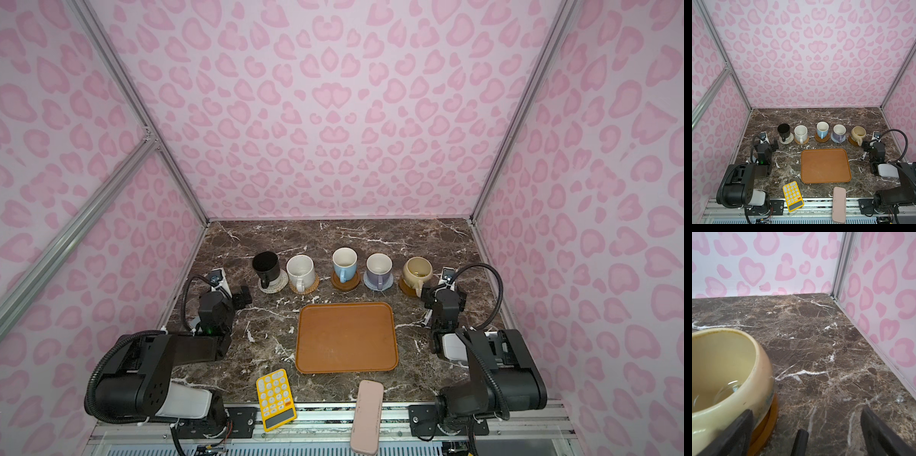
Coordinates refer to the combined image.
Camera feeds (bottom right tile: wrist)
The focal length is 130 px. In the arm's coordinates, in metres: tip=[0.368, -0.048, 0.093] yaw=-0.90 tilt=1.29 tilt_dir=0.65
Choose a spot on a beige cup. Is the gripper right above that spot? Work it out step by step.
Beige cup: pixel (702, 371)
Spot straight below the gripper: (802, 441)
Offset right in the picture ≈ -0.117 m
Offset up in the picture ≈ 0.048 m
Picture right, in the arm's axes = (cos(yaw), sin(yaw)) = (cos(-0.90), sin(-0.90)) = (0.622, -0.783)
Picture up, in the arm's axes = (-sin(yaw), cos(yaw)) = (0.783, 0.622)
Move = offset right × picture right + offset up × picture up = -0.117 × (0.622, -0.783) + 0.048 × (0.783, 0.622) = (-0.035, 0.121) m
New position = tip + move = (0.368, -0.048) + (-0.035, 0.121) = (0.333, 0.073) m
Length of the move = √((-0.035)² + 0.121²) = 0.126 m
Lined up (within 0.02 m)? 0.126 ≥ 0.02, so no
